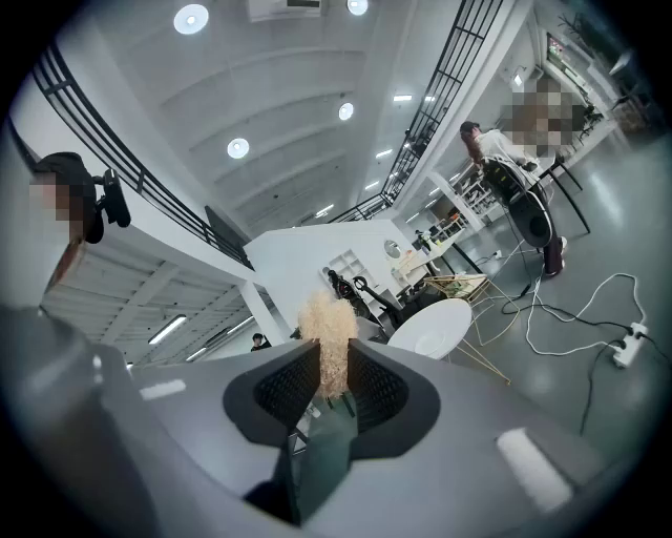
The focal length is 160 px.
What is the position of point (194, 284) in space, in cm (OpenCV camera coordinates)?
(-218.3, 36.5, 198.9)

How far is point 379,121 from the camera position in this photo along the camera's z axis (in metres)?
3.810

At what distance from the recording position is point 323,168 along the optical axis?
18.581ft

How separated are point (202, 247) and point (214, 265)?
0.928 feet

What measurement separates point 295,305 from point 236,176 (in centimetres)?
400.4

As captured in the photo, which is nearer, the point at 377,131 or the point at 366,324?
the point at 366,324

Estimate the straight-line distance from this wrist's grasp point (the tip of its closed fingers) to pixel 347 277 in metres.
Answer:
3.393

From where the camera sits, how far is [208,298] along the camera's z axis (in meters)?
2.549

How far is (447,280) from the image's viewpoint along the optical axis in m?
1.131

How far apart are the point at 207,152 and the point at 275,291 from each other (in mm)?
3795

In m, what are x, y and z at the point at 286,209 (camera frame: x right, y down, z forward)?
(-1.993, -2.120, 6.219)

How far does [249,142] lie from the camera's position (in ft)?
10.874

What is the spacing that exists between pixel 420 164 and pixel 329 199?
4.479 meters

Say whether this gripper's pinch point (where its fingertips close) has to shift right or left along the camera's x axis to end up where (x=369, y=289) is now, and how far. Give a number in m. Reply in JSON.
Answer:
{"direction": "right", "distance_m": 0.349}

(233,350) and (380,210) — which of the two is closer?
(233,350)

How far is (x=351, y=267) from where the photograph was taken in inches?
139.91

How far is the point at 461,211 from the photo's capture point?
3.458 meters

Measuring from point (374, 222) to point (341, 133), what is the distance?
11.849ft

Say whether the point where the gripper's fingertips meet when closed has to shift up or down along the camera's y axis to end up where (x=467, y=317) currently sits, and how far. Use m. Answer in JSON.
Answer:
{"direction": "down", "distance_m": 0.176}

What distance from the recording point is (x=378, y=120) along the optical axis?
380.8cm

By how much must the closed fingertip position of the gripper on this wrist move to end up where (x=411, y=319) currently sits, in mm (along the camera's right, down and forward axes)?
(471, 304, 763)

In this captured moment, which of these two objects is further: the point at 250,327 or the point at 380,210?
the point at 380,210

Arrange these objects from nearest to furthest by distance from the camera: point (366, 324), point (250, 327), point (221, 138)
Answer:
point (366, 324), point (221, 138), point (250, 327)

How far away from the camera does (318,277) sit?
135.23 inches

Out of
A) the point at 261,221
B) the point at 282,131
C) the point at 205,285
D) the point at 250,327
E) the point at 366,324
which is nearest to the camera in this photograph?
the point at 366,324

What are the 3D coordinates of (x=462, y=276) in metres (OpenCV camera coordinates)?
(1.016, 0.127, 1.052)

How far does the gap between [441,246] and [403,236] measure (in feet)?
7.948
